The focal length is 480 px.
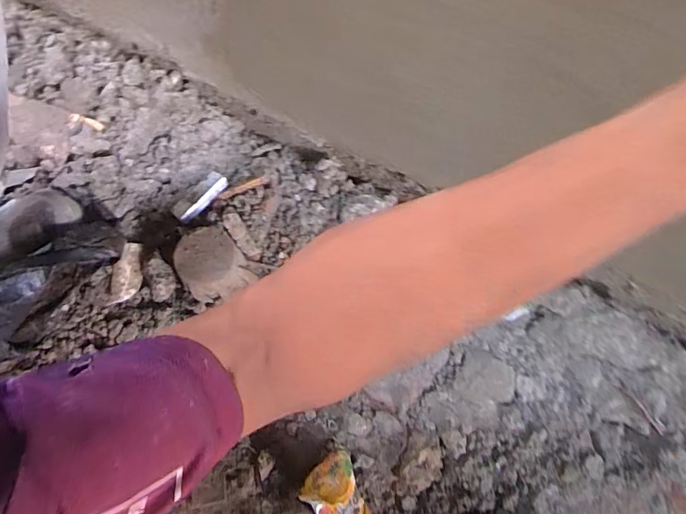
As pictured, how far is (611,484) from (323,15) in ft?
2.12

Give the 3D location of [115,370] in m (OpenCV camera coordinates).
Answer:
(-0.098, 0.049, 0.198)

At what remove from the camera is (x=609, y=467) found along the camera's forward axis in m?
0.65

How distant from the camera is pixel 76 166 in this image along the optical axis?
62.2 centimetres

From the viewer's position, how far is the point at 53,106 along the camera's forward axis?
0.63 m

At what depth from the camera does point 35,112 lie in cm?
62.4

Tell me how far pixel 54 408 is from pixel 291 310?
0.350 ft

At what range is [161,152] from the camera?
659 mm

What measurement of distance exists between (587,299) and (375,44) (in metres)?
0.45

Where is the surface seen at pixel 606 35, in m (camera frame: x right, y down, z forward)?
(0.151, -0.129, 0.285)

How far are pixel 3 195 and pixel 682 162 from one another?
0.72 m

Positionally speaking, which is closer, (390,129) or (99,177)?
(390,129)

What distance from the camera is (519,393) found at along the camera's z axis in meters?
0.65

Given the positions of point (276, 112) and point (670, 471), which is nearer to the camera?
point (276, 112)

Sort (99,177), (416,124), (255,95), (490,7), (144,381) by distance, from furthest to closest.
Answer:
1. (99,177)
2. (255,95)
3. (416,124)
4. (490,7)
5. (144,381)

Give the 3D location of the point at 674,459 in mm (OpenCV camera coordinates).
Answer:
(410, 251, 652)

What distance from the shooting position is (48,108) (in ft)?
2.05

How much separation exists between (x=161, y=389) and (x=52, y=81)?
626 millimetres

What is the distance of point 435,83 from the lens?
0.39 metres

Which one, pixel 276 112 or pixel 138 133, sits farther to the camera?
pixel 138 133

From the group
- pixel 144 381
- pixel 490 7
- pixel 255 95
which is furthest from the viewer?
pixel 255 95

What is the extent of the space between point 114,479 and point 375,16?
338mm

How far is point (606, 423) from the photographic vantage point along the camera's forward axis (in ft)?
2.18
